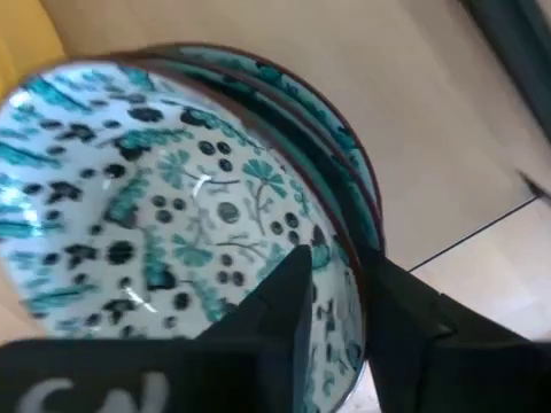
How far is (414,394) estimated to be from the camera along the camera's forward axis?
0.060m

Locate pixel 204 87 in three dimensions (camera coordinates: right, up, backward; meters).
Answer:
(-0.015, 0.026, -0.082)

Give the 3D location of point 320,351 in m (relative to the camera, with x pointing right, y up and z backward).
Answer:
(0.014, -0.043, -0.109)

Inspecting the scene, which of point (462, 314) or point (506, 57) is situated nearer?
point (462, 314)

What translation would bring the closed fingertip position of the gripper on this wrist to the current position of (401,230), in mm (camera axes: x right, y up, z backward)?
(52, 6, -87)

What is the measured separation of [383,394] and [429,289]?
2.3cm

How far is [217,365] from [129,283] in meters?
0.124

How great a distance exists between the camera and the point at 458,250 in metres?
0.197

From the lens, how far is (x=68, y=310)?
0.134 m

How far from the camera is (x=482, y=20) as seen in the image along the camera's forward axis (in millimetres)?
153

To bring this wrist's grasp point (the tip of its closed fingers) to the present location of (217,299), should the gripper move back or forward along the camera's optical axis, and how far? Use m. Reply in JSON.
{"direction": "forward", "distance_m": 0.040}

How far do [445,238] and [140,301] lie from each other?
0.502 feet

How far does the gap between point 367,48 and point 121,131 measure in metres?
0.110

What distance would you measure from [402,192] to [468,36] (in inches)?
3.00

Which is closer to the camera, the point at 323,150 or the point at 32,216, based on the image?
the point at 323,150

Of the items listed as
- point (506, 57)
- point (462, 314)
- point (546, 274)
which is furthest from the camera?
point (546, 274)

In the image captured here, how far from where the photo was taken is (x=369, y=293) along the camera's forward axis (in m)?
0.082

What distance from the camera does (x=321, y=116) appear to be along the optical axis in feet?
0.334

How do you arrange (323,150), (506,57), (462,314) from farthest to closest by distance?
(506,57), (323,150), (462,314)

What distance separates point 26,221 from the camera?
0.126 meters

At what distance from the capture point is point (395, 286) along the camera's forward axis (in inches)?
2.97

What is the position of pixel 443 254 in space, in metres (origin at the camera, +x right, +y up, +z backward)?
(0.092, -0.026, -0.199)

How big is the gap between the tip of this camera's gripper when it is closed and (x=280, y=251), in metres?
0.031

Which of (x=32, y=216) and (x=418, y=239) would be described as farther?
(x=418, y=239)

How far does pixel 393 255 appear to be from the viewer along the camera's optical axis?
0.201m

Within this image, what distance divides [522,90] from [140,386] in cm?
18.9

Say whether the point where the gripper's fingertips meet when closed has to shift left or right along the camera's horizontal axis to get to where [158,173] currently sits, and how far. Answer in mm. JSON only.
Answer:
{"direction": "left", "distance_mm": 59}
